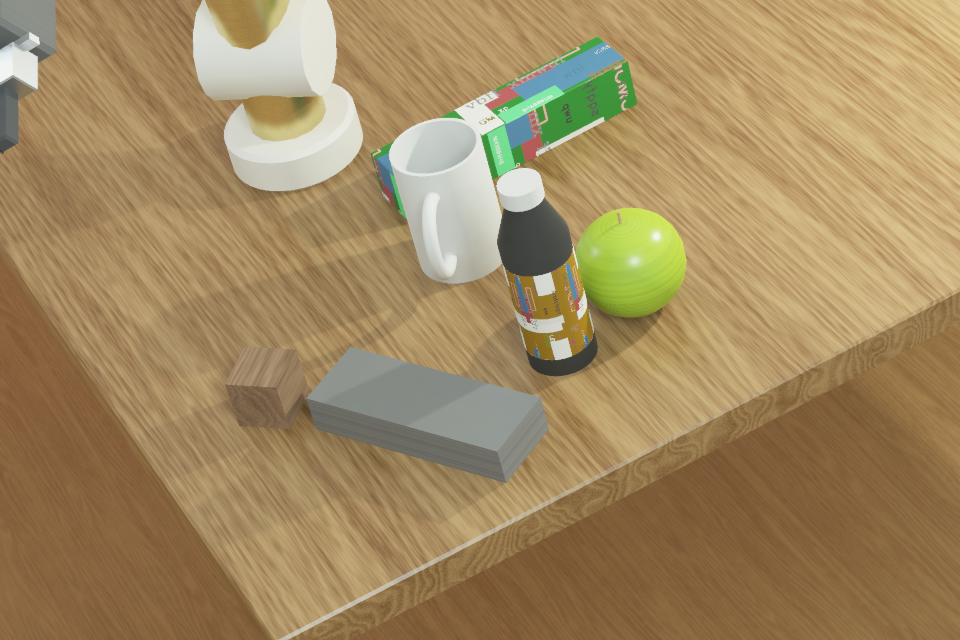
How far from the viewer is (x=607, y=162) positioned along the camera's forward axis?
2.366m

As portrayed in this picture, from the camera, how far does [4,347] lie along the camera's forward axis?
11.989 feet

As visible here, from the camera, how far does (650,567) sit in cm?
316.2

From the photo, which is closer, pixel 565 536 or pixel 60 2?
pixel 60 2

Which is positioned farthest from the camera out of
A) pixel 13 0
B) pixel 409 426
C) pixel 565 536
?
pixel 565 536

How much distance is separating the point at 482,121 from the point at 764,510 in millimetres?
932

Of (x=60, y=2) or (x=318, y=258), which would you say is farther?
(x=60, y=2)

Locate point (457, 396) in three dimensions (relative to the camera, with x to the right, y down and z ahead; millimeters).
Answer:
(-15, 52, 2156)

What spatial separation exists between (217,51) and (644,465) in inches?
19.20

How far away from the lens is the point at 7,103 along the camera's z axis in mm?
1925

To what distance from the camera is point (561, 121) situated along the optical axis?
2384mm

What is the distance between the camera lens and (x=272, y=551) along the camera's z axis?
212.1 cm

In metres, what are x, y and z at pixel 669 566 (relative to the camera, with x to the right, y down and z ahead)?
(0.187, 0.244, 3.157)

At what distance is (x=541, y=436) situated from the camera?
7.051 feet

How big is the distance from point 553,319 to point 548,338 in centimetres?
1.7

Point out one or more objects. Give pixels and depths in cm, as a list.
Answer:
- bottle [543,278]: 213.9 cm
- block [267,387]: 219.0 cm

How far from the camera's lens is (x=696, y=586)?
312.8cm

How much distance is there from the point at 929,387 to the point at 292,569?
1.311 m
